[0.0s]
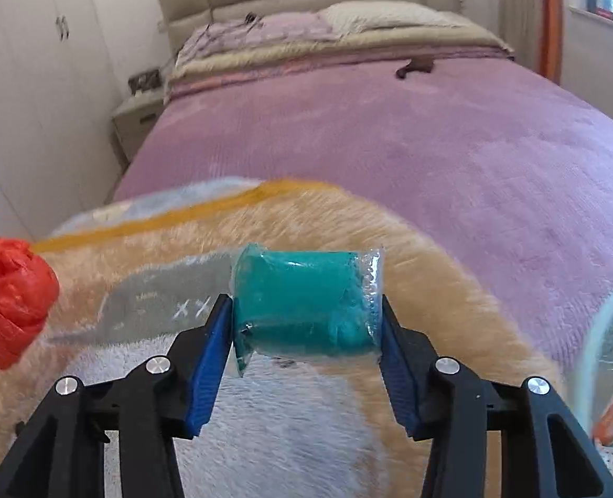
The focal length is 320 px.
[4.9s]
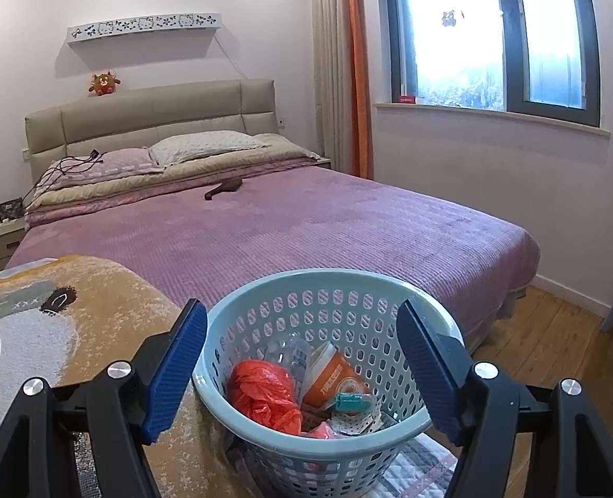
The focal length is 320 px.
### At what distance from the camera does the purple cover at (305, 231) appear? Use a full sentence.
Relative to the camera, the purple cover at (305, 231) sits at a depth of 100.2 cm.

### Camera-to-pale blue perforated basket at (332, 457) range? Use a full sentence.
The camera sees the pale blue perforated basket at (332, 457) at a depth of 19.1 cm.

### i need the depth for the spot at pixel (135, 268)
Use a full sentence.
In this image, the depth of the spot at pixel (135, 268) is roughly 80.7 cm.

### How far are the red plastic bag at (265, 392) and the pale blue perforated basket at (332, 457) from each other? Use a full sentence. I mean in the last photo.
The direct distance between the red plastic bag at (265, 392) and the pale blue perforated basket at (332, 457) works out to 11.7 cm.

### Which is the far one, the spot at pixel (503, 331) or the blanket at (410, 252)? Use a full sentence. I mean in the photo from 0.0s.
Measured from the camera, the farther of the spot at pixel (503, 331) and the blanket at (410, 252) is the blanket at (410, 252).

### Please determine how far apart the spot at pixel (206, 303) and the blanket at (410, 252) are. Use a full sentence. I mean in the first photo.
A string stretched from the spot at pixel (206, 303) to the blanket at (410, 252) would measure 14.1 cm.

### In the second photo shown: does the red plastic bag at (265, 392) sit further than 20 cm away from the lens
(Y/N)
Y

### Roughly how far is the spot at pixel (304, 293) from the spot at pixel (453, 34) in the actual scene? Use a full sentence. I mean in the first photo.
The 3D distance between the spot at pixel (304, 293) and the spot at pixel (453, 34) comes to 166.5 cm.

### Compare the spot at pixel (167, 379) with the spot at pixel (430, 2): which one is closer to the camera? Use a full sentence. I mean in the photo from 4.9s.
Between the spot at pixel (167, 379) and the spot at pixel (430, 2), the one closer to the camera is the spot at pixel (167, 379).

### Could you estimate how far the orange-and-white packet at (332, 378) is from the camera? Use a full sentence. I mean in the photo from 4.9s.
The orange-and-white packet at (332, 378) appears at a camera distance of 41.8 cm.

